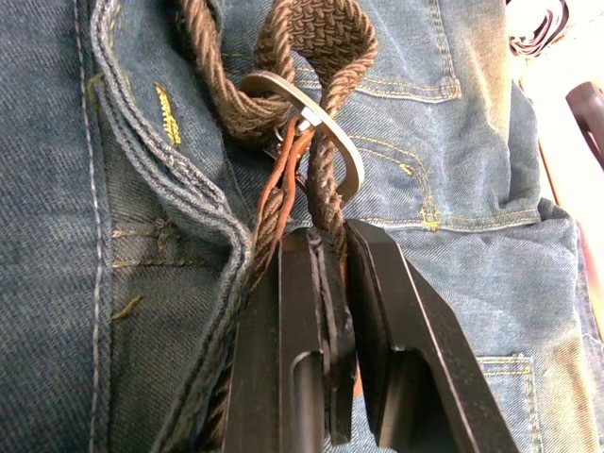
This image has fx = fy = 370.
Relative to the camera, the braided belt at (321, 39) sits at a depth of 0.114 m.
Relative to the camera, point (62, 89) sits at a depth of 0.097 m.
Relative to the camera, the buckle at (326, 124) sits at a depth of 0.096 m.
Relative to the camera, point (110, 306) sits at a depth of 0.089 m.
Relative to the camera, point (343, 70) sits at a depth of 0.105 m.
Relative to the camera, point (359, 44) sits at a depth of 0.114 m.
